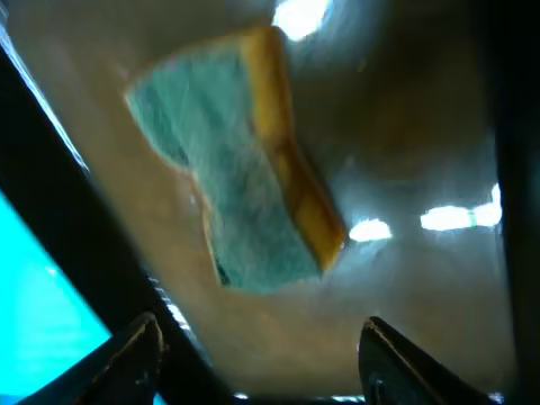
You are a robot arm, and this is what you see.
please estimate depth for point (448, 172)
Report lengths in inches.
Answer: 5.4 in
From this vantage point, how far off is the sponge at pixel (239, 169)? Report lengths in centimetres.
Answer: 12.6 cm
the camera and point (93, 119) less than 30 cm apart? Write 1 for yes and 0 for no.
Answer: 1
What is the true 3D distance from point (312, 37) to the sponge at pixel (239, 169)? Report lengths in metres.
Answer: 0.051 m
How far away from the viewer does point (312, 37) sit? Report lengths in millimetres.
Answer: 123 mm
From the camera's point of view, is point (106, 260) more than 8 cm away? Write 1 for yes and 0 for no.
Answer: 1
